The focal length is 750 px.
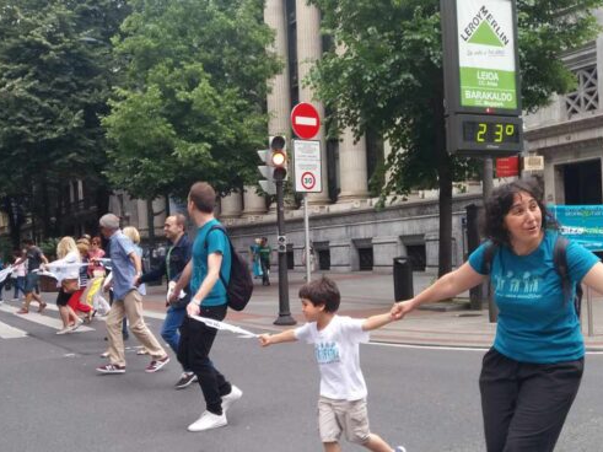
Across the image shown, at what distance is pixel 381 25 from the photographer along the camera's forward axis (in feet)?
48.8

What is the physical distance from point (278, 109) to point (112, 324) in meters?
25.9

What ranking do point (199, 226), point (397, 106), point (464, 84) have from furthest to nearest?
1. point (397, 106)
2. point (464, 84)
3. point (199, 226)

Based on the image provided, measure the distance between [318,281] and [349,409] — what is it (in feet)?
2.44

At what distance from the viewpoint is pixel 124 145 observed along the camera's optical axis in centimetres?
2439

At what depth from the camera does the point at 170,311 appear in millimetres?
7618

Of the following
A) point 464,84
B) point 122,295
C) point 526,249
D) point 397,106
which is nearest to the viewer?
point 526,249

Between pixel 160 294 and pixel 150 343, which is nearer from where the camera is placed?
pixel 150 343

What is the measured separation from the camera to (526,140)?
21.8 metres

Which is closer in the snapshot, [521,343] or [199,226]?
[521,343]

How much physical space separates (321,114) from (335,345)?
28.2m

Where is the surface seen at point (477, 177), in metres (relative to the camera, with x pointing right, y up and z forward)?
(3.86, 1.07, 16.65)

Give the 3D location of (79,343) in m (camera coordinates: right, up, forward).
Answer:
(-3.49, -1.84, 11.66)

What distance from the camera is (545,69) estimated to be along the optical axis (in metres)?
14.8

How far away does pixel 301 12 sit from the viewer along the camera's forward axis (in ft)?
105

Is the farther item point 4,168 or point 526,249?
point 4,168

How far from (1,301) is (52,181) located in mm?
12897

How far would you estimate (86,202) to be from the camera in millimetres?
53257

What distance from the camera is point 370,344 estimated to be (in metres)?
10.4

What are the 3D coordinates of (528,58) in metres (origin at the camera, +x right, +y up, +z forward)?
(4.35, 3.21, 14.55)

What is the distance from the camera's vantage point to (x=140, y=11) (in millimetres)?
28471

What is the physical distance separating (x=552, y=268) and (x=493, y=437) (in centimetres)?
81

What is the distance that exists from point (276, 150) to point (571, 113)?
11120 millimetres
